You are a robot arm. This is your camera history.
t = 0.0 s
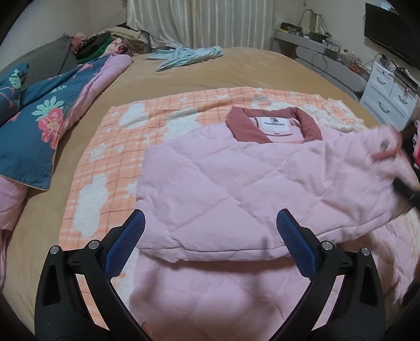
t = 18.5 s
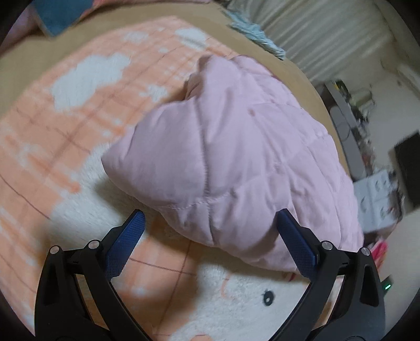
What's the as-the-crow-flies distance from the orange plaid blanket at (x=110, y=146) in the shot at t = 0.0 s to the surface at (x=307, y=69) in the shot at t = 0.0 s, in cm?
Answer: Around 129.6 centimeters
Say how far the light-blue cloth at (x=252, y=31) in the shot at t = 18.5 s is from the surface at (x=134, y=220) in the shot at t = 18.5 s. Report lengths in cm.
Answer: Around 101.0 centimeters
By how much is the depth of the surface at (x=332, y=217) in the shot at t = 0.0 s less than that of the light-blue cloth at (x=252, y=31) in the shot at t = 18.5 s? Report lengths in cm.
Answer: 51.4 centimeters
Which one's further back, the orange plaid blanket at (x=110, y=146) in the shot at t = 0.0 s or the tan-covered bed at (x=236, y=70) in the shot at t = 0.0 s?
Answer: The tan-covered bed
